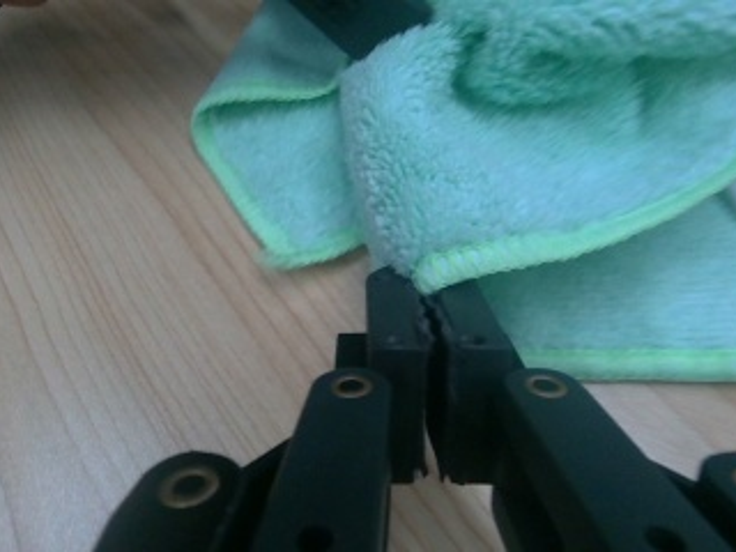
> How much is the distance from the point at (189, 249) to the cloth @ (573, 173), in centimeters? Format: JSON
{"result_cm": 10.1}
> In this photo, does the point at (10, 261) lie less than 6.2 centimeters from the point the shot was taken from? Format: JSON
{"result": false}
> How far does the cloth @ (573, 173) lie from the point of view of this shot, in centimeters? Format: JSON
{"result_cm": 10.5}
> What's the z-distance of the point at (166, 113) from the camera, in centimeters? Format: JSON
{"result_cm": 16.4}
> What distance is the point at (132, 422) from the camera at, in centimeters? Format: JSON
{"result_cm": 12.1}
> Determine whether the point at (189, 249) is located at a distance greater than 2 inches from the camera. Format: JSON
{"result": true}
